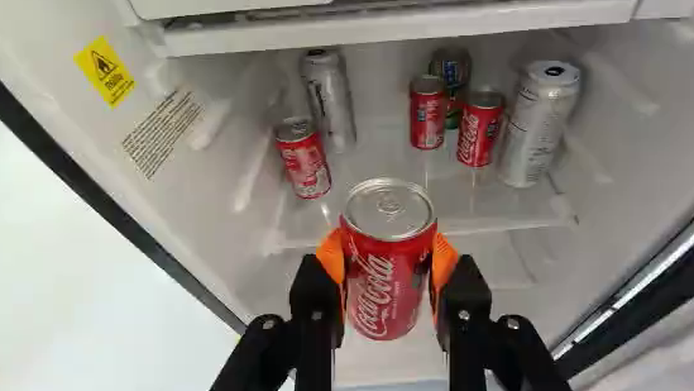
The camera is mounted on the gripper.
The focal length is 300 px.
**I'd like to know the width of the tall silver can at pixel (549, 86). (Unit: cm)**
Roughly 6.6cm.

